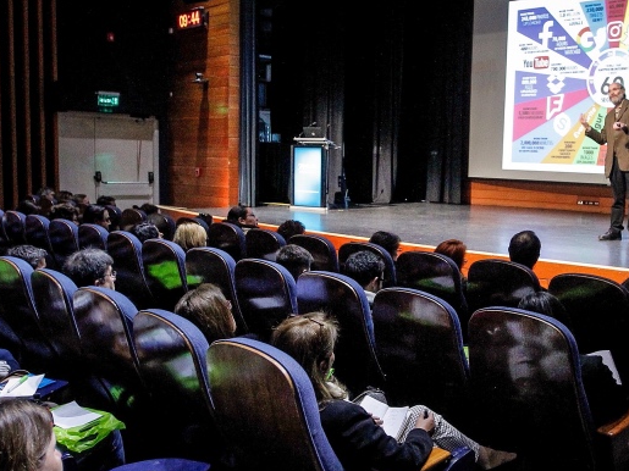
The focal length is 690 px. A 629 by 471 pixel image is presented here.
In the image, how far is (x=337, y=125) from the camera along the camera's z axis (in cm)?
1092

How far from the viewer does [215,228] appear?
187 inches

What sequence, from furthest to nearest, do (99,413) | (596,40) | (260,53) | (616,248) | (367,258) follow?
(260,53)
(596,40)
(616,248)
(367,258)
(99,413)

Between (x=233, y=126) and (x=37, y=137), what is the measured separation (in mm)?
2890

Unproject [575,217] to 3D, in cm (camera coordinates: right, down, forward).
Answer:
(335, -23, 851)

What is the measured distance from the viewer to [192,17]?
1028 cm

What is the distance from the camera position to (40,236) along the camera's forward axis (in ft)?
17.2

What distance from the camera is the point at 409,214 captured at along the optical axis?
9.28 meters

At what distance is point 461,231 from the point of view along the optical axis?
6977 mm

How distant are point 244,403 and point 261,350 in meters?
0.20

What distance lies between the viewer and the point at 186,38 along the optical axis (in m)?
10.7

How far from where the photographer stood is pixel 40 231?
5.23m

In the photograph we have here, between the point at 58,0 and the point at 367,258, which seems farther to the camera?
the point at 58,0

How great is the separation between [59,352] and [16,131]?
27.6ft

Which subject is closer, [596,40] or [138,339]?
[138,339]

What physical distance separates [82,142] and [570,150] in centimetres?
718

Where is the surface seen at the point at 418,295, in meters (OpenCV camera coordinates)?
(0.35, 0.20, 2.31)

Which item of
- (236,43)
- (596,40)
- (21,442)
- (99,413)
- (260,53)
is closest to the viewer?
(21,442)

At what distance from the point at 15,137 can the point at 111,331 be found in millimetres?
8848

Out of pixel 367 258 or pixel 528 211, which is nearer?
pixel 367 258

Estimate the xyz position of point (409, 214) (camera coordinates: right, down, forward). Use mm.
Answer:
(1298, -290, 9283)

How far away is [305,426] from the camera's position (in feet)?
5.23

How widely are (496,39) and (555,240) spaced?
14.4 feet
